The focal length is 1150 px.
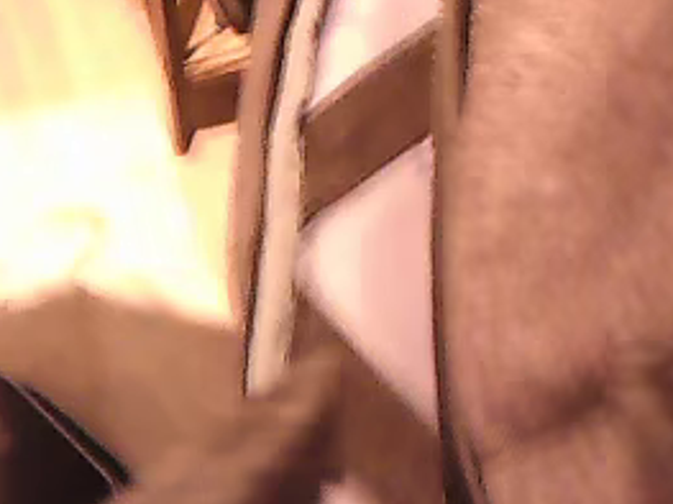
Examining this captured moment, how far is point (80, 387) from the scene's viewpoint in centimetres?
110.5

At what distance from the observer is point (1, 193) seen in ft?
3.888

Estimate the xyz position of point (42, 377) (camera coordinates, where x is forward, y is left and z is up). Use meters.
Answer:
(1.106, 0.265, -0.111)

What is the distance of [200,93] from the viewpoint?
1.187 m

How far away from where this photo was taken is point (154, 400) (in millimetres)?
1109

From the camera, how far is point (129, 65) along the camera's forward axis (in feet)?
4.122

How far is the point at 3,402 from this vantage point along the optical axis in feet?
3.268

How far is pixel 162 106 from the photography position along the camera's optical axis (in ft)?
4.068

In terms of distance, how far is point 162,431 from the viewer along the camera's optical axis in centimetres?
109.7

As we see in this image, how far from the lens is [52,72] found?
1.247 metres
